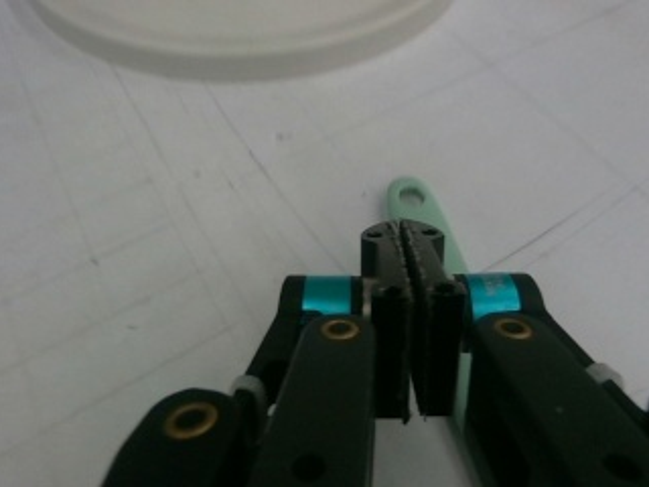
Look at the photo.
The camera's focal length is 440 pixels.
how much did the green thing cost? i can't tell its price from a photo.
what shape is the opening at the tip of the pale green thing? it's a rounded, oval-looking hole.
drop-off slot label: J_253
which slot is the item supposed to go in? it should go in slot J_253.
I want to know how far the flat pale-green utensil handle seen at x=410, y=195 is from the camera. 13.2 centimetres
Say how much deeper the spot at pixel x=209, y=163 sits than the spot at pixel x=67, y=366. 3.2 centimetres
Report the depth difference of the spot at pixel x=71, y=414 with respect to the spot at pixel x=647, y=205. -2.5 centimetres
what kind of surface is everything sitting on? it's a flat whitish surface with faint lines and marks on it.
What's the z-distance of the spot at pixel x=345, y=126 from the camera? 14.9 centimetres
